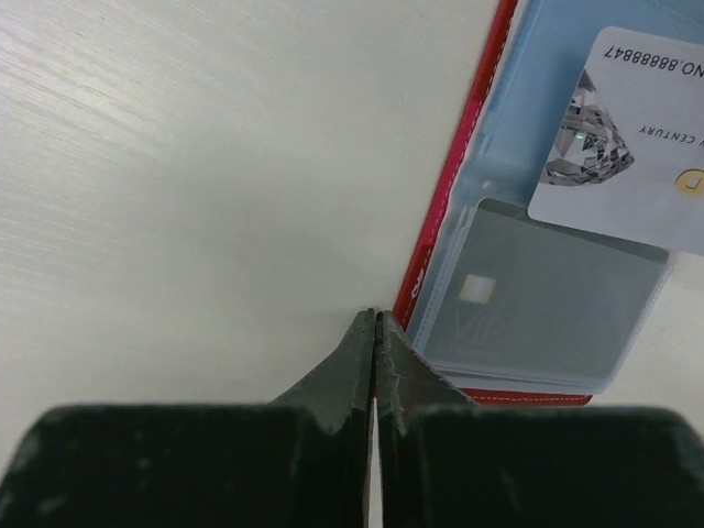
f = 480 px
Q: Distance of pixel [498, 94] from the lens? Give it in metres. Round it. Tell me briefly.
A: Looks like 0.13 meters.
Q: Depth of pixel [88, 206] from the viewer? Give it in metres. Round it. Tell me briefly.
A: Approximately 0.12 meters.
Q: How distant is pixel [498, 94] from pixel [241, 265]? Give it in metres. Round it. Tell me briefly.
A: About 0.09 meters, straight-line.
Q: what is distance of pixel [89, 47] to the camera
Give it in metres. Round it. Answer in a sentence.
A: It's roughly 0.11 meters from the lens.
Q: Which is farther from the spot the photo was taken from, pixel [87, 34] or pixel [241, 265]? Answer in a sentence.
A: Pixel [241, 265] is further.
Q: Find out if pixel [256, 131] is farther than 0.06 meters from the camera
A: yes
Q: In this photo, does pixel [407, 270] lie less than 0.2 meters from the point the shot was taken from?
A: yes
